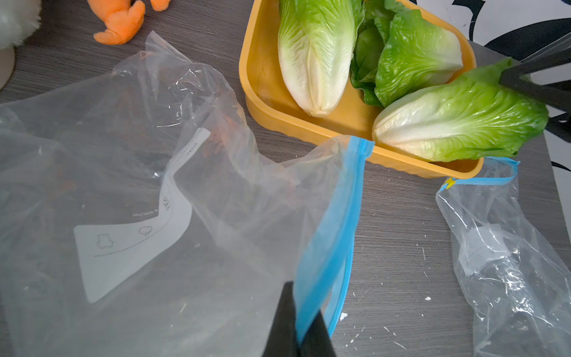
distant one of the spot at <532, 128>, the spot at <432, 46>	spot at <432, 46>
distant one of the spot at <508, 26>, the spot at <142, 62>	spot at <508, 26>
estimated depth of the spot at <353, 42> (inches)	9.6
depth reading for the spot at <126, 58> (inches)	10.2
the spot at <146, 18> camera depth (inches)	10.8
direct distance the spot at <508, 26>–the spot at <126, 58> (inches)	29.2
